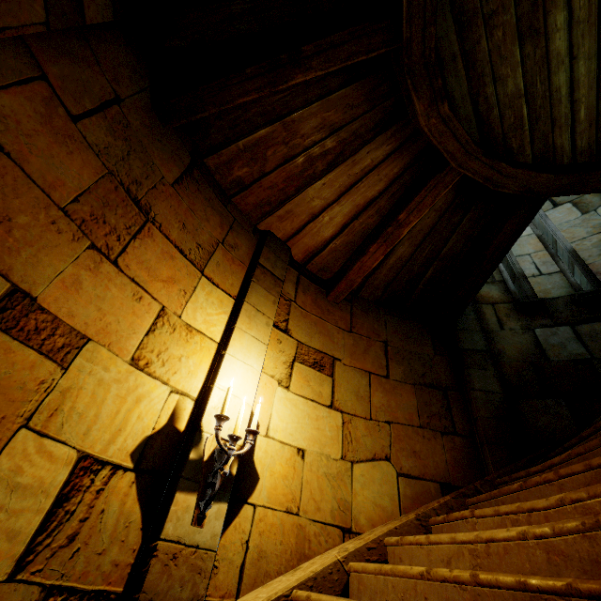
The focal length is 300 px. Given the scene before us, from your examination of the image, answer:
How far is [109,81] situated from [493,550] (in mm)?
4568

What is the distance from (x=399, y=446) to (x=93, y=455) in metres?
3.27

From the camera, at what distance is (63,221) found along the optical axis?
2.17 m

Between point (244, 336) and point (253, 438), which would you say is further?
point (244, 336)

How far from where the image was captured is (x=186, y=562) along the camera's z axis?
2.08m

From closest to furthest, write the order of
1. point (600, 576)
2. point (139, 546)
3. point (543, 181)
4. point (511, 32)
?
point (600, 576) < point (139, 546) < point (511, 32) < point (543, 181)

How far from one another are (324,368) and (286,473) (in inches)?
55.2

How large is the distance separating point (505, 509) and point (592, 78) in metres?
3.68

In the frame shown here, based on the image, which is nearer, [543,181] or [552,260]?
[543,181]

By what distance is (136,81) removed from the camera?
2.99m

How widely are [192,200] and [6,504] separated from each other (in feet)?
9.89

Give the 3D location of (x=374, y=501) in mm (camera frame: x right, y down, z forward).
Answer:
(806, 2202, 3285)

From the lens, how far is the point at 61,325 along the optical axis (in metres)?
2.05

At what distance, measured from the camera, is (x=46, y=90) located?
2.13 meters

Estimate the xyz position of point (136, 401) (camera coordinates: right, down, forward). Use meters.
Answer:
(-1.29, 0.79, 2.36)

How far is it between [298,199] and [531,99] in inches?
103

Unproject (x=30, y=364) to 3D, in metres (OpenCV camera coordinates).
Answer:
(-1.66, 0.40, 1.85)

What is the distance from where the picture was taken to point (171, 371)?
2686mm

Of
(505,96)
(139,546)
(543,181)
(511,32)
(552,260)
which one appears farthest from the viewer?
(552,260)

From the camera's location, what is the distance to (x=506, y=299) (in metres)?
5.57

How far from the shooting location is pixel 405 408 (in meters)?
4.15

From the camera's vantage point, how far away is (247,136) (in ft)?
12.0

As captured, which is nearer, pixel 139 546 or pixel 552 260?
pixel 139 546
